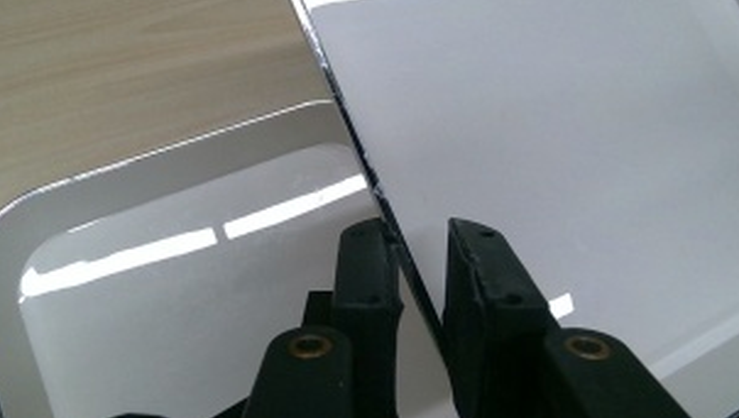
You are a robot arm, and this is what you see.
The distance between the camera and the surface at 365,301 comes out to 7.6 cm.
The depth of the surface at 671,235 is 14.1 cm.
The distance between the lens and the surface at 696,52 is 15.9 cm.
The depth of the surface at 219,231 is 20.0 cm.
The scene depth at the surface at 96,123 is 21.6 cm.
From the viewpoint of this photo, the surface at 187,333 is 18.1 cm away.
The surface at 219,231 and the surface at 187,333 are 4.0 cm apart.
Relative to the camera, the surface at 427,123 sits at a depth of 12.0 cm.
